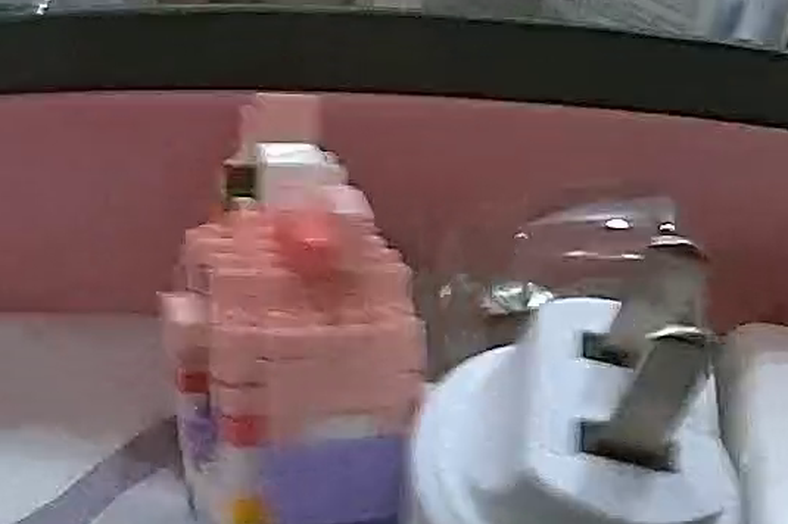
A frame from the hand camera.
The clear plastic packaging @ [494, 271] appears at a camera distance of 12.3 cm.
